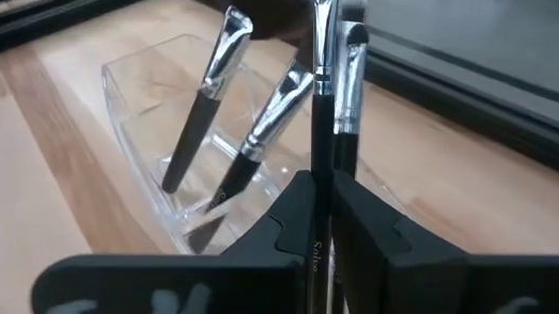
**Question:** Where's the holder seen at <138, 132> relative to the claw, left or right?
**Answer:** left

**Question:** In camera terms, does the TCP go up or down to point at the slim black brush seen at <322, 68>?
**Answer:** up

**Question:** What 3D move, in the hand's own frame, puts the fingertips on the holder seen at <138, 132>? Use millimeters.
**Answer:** 122 mm left / 40 mm down / 144 mm forward

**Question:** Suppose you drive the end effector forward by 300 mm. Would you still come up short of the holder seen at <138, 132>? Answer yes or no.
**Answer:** no

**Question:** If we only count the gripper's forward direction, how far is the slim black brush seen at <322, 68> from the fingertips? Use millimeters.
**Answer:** 7 mm

